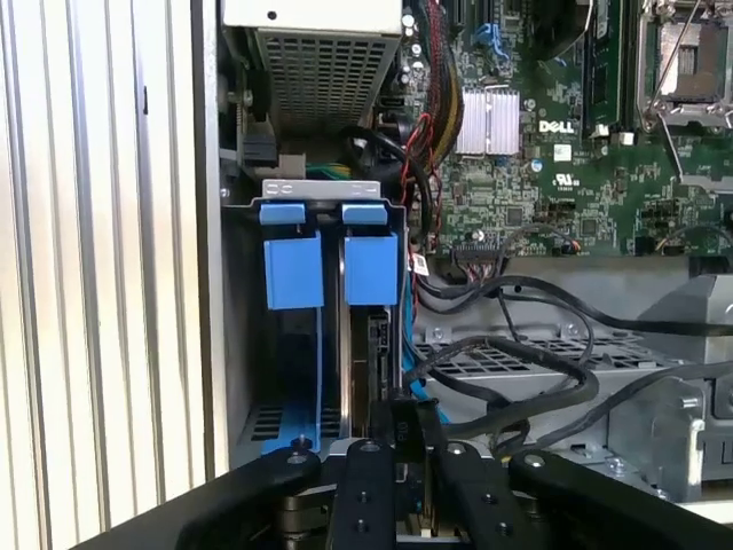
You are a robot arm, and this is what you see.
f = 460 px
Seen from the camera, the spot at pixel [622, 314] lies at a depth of 352 millimetres.
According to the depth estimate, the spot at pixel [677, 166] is 312 millimetres from the camera.
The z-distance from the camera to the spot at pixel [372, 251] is 173 millimetres.
